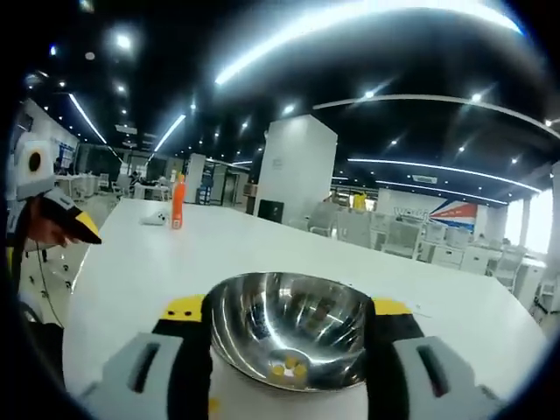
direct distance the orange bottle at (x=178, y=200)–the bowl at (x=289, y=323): 2.2 feet.
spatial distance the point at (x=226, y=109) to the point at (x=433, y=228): 14.3 feet.
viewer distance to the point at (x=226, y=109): 11.4 feet.
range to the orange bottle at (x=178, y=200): 2.2 feet.
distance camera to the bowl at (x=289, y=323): 0.7 feet.
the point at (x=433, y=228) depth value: 5.7 feet.
